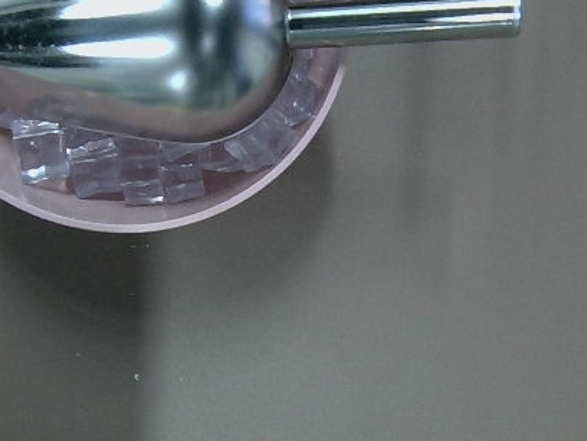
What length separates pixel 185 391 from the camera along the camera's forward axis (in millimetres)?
380

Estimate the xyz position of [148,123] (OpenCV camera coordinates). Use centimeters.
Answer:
(-6.4, -4.2, 29.6)

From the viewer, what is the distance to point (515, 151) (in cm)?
39.7

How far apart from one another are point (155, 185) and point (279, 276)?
9.3cm

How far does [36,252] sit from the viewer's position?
0.380 m

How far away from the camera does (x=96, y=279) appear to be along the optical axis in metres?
0.381

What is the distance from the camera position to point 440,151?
0.394m

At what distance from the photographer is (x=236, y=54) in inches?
11.03

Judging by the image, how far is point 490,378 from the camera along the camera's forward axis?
1.279 feet

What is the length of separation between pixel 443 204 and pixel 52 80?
22.2 centimetres

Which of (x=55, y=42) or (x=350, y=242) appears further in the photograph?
(x=350, y=242)

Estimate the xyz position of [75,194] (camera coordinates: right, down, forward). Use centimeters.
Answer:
(-10.7, -1.3, 32.9)

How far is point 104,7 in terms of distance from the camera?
28.4cm

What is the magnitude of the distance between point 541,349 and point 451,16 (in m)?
0.217

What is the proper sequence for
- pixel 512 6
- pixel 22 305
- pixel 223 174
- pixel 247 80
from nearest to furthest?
1. pixel 512 6
2. pixel 247 80
3. pixel 223 174
4. pixel 22 305

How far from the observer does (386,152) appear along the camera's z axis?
39.3 cm

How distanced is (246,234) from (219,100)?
4.57 inches

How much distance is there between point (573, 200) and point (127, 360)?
0.277 meters

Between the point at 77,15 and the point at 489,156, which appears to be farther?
the point at 489,156

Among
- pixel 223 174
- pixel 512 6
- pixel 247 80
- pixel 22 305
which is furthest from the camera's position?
pixel 22 305

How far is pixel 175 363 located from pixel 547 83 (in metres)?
0.273

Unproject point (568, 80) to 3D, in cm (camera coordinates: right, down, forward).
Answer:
(16.3, -8.3, 40.0)
